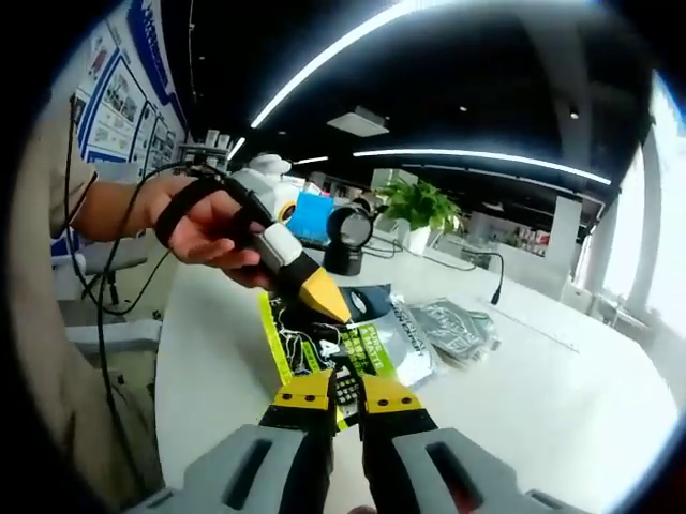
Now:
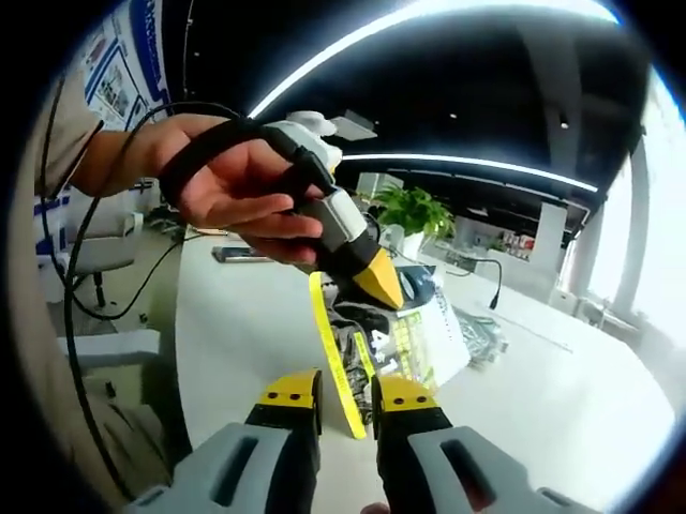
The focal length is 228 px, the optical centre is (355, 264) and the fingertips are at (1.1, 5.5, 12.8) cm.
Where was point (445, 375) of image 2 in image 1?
[413, 378]
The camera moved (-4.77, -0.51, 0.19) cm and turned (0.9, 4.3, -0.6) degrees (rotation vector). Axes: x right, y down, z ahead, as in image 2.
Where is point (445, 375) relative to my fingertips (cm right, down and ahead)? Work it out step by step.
Same point in image 1: (413, 378)
Lens distortion: too large to triangulate
Depth ≈ 18.2 cm
Right of the camera ≈ 8.4 cm
Down from the camera ≈ 10.3 cm
Offset = (right, down, depth) − fingertips = (8.4, 10.3, 18.2) − (1.1, 5.5, 12.8) = (7.3, 4.8, 5.4) cm
Between the fingers? no
